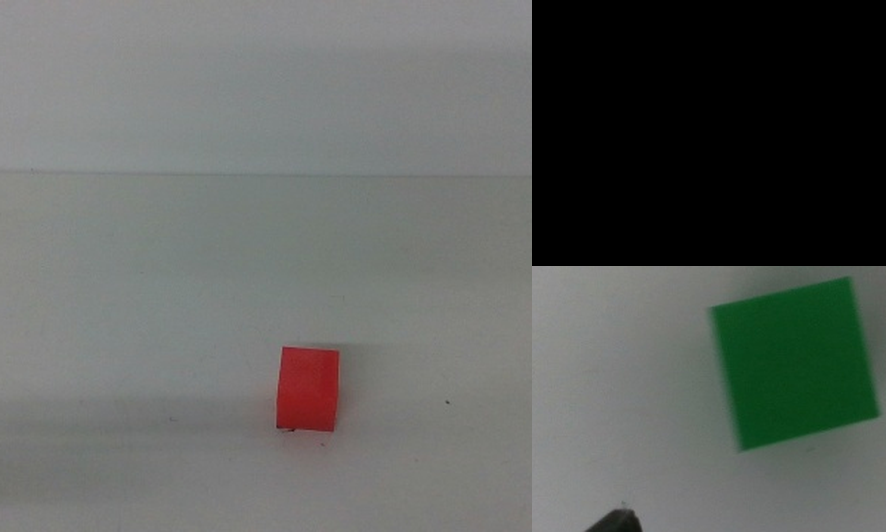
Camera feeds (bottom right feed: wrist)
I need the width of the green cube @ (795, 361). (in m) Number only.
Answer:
0.049
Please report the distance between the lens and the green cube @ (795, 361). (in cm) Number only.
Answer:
20.4
